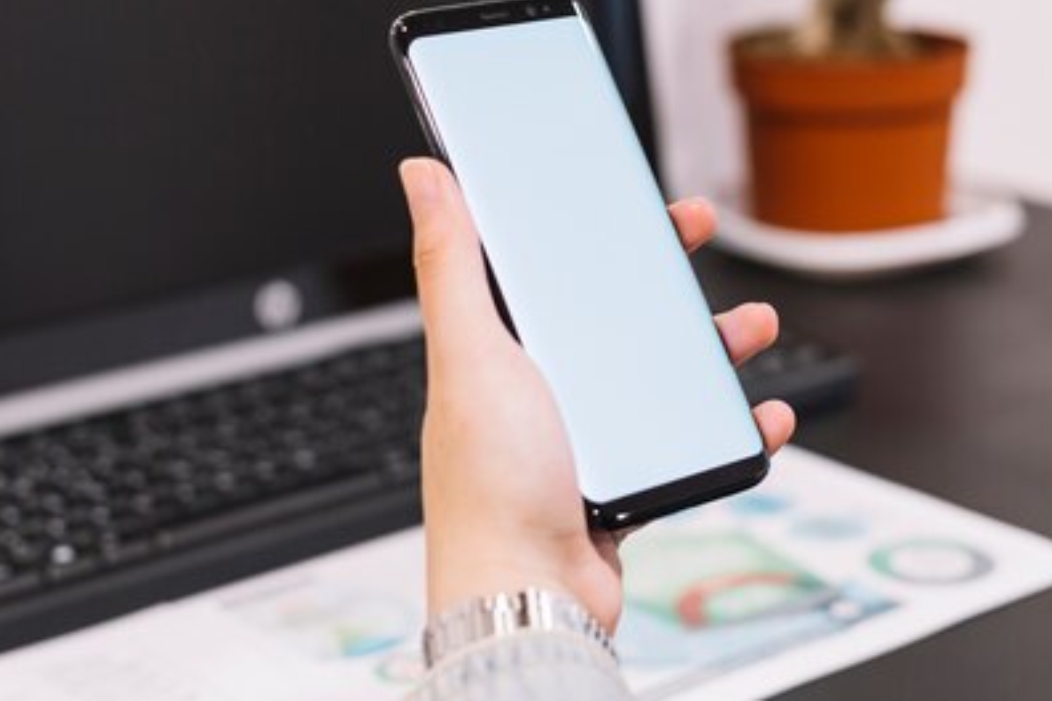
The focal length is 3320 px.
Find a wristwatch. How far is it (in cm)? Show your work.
Location: (508, 622)
Endpoints: (423, 630), (593, 617)
Apparent size = sqrt((593 - 423)^2 + (630 - 617)^2) = 170 px
True size ≈ 5.1 cm
Depth = focal length * true size / apparent size = 3320 * 5.1 / 170 = 99.6 cm
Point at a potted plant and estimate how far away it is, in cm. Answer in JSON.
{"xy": [848, 43], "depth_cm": 159.9}
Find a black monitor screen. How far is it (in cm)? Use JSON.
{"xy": [134, 14], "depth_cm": 133.1}
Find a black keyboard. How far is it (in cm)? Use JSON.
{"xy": [179, 489], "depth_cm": 123.0}
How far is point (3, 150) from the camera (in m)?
1.294
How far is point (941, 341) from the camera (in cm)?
146.1
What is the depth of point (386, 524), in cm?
123.8
